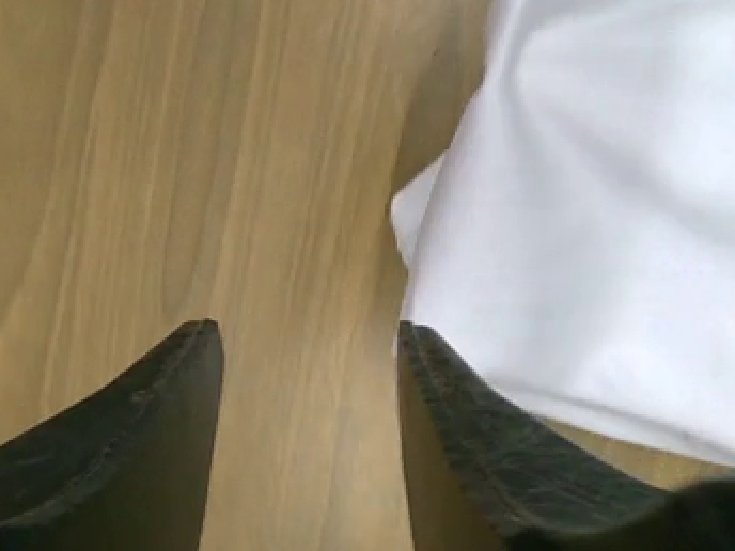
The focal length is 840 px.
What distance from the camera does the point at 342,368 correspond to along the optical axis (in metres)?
0.30

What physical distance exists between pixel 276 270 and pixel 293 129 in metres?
0.05

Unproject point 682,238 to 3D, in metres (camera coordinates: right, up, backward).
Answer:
(0.092, 0.011, -0.247)

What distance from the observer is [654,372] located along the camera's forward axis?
265 millimetres

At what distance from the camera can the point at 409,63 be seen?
0.934 feet

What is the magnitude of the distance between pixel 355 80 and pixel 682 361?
14.1cm

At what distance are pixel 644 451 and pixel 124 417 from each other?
9.22 inches

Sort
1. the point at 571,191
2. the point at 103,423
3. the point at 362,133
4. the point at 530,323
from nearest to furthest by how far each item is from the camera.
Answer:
the point at 103,423 → the point at 571,191 → the point at 530,323 → the point at 362,133

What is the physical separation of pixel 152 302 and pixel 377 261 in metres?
0.08

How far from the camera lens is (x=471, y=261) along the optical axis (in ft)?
0.83

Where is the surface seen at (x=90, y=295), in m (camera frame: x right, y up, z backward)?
(-0.102, -0.007, -0.306)

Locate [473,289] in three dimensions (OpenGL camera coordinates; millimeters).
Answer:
(32, -4, -258)

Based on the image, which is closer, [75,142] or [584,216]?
[584,216]

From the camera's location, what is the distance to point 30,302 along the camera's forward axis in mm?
309

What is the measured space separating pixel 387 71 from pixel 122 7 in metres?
0.10

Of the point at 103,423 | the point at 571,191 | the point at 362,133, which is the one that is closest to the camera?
the point at 103,423

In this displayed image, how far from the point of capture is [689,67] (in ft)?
0.76

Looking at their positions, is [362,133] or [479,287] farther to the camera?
[362,133]

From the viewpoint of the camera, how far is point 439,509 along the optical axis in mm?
87

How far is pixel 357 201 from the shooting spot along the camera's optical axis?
292 millimetres

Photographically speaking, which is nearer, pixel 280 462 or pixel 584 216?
pixel 584 216

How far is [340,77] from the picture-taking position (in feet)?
0.94

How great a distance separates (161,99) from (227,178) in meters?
0.04
